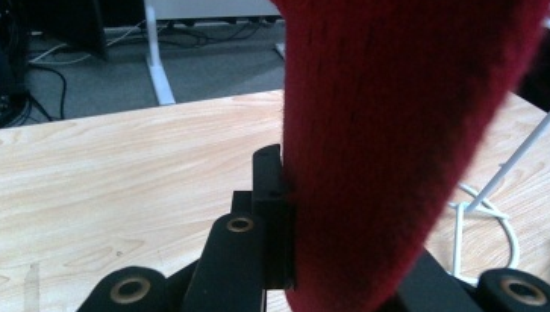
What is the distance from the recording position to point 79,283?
241 millimetres

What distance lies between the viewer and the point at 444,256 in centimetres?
31.0

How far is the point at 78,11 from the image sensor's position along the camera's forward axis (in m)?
1.299

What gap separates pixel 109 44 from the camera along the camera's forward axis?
5.606 ft

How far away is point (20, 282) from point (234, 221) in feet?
0.833

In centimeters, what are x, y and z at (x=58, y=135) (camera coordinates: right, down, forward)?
(-24.3, -2.3, 35.5)

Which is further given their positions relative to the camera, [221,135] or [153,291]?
[221,135]

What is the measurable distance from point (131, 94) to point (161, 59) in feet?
1.159

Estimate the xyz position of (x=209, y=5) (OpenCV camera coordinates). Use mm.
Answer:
(-309, -712, 1548)

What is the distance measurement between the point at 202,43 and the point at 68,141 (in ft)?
5.516

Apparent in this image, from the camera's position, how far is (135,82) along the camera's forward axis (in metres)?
1.507

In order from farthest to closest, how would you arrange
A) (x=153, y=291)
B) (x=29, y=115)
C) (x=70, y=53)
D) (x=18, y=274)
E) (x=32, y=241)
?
(x=70, y=53), (x=29, y=115), (x=32, y=241), (x=18, y=274), (x=153, y=291)

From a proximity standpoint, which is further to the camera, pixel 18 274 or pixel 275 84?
pixel 275 84

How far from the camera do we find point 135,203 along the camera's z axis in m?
0.304

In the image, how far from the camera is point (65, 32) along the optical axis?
141.9 centimetres

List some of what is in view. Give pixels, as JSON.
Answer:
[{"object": "red cap", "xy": [394, 132]}]

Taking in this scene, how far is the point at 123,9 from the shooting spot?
1.720 meters

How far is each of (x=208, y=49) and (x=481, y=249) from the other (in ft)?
5.817
